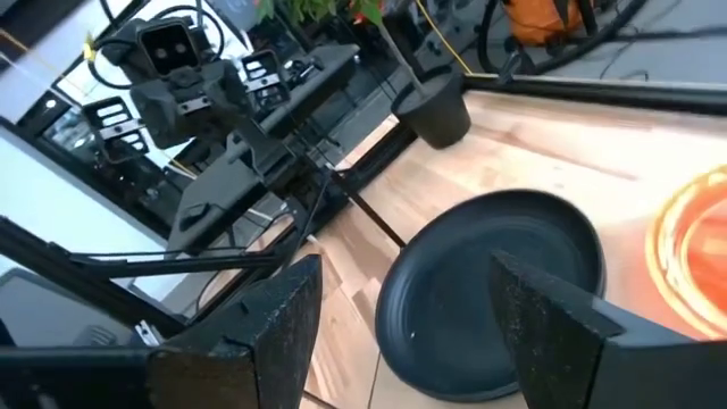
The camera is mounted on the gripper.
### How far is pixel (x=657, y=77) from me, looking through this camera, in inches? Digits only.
65.2

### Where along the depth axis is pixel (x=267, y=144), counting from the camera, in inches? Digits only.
25.3

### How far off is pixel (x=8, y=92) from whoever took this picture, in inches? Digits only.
112.9

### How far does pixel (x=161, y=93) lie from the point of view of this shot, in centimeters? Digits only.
31.9

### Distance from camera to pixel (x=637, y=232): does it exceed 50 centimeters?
nope

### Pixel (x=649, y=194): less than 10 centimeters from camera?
nope

